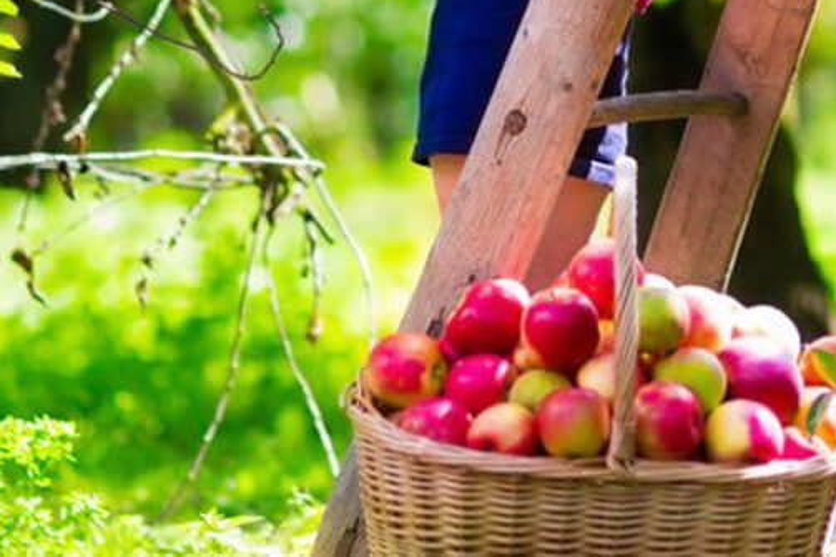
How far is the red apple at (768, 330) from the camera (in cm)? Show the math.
Opposite edges: (734, 316), (801, 342)
Actual size ≈ 8.4 cm
Size in pixels = √((801 - 734)² + (342 - 316)²) = 72 px
Focal length ≈ 3790 px
Distance = focal length · actual size / size in pixels = 3790 · 8.4 / 72 = 442.2 cm
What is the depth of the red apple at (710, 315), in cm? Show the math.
Opposite edges: (706, 288), (706, 349)
Actual size ≈ 6.9 cm
Size in pixels = 349 - 288 = 61 px
Distance = focal length · actual size / size in pixels = 3790 · 6.9 / 61 = 428.7 cm
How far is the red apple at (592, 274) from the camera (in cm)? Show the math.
Opposite edges: (602, 238), (602, 319)
Actual size ≈ 9.3 cm
Size in pixels = 319 - 238 = 81 px
Distance = focal length · actual size / size in pixels = 3790 · 9.3 / 81 = 435.1 cm
